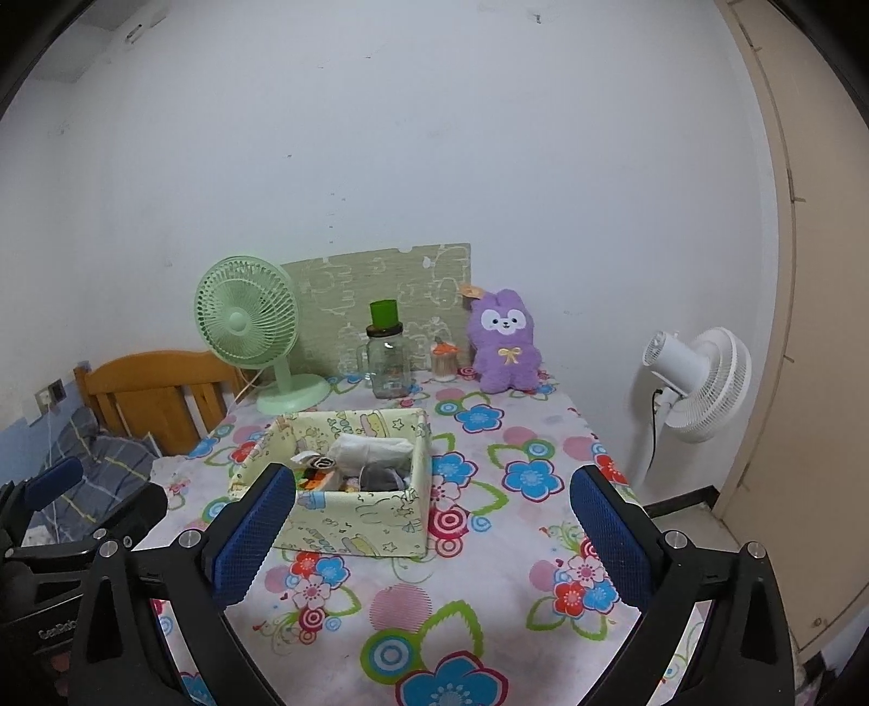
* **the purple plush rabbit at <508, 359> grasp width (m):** 0.118
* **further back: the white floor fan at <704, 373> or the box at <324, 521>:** white floor fan
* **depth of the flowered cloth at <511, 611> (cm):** 23.7
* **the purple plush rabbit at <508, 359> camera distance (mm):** 624
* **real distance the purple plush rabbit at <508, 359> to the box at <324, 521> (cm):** 45.1
